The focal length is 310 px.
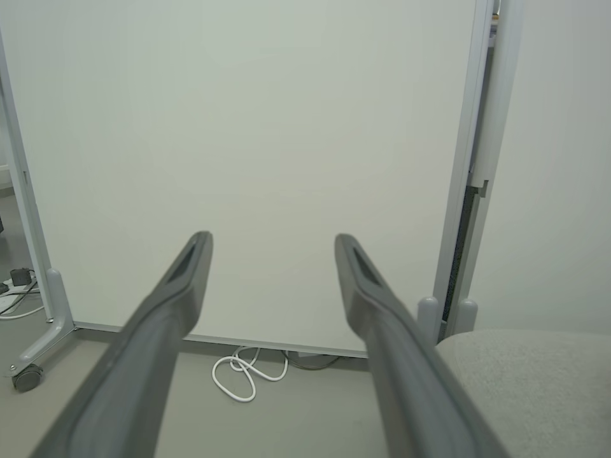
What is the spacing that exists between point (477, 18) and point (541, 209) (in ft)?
1.223

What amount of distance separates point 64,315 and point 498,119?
3.758ft

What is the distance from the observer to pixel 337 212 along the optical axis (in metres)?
0.666

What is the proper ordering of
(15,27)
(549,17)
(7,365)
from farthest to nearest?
(7,365) > (15,27) > (549,17)

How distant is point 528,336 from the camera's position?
1.388 ft

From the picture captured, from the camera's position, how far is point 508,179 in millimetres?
619

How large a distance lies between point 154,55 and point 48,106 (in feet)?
0.958

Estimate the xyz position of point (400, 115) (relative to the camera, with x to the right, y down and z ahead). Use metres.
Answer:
(0.175, -0.212, 0.595)

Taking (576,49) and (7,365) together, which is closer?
(576,49)

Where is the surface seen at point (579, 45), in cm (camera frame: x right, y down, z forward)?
(46.0, -30.8, 53.2)

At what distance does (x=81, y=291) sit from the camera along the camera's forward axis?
79.6 centimetres

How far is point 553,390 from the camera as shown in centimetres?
32.2

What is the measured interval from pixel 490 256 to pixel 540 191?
153 mm

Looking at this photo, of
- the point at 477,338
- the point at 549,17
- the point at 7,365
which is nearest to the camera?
the point at 477,338

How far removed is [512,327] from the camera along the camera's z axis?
2.384 ft

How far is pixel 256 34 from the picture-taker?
56.2 cm

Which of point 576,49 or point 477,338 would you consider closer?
point 477,338

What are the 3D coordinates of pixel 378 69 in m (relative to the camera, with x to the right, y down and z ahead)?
(0.130, -0.288, 0.570)

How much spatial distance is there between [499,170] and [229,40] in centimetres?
56.7

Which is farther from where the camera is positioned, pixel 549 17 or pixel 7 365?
pixel 7 365

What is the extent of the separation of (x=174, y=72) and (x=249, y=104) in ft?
0.541

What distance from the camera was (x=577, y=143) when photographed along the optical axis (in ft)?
1.921

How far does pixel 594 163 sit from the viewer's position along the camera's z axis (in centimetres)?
59.4
